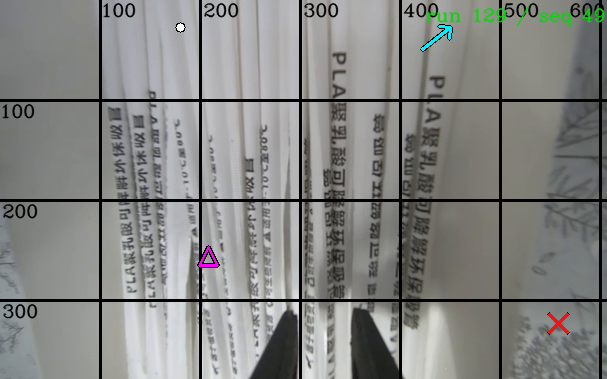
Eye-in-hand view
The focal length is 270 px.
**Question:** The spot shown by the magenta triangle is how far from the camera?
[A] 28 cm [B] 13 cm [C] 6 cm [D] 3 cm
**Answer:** B

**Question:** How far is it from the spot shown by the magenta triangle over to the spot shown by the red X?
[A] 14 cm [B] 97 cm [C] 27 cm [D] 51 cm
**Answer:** A

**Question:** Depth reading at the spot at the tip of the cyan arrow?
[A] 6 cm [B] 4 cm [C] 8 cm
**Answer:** C

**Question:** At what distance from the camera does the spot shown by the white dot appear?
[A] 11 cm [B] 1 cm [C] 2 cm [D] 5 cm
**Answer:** A

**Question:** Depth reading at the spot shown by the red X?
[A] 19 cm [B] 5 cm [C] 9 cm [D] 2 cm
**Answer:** C

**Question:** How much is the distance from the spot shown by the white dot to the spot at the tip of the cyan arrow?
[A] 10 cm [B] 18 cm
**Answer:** A

